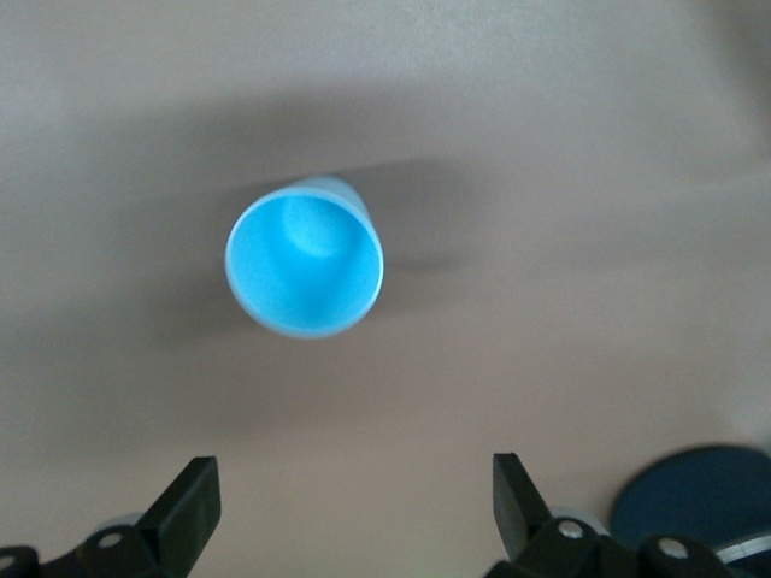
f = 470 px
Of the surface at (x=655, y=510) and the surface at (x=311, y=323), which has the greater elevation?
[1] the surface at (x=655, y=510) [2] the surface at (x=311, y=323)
2
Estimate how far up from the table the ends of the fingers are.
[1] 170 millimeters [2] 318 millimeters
1
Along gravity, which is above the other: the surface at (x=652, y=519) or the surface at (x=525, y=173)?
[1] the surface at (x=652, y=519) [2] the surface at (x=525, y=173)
1
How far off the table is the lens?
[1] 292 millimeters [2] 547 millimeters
1
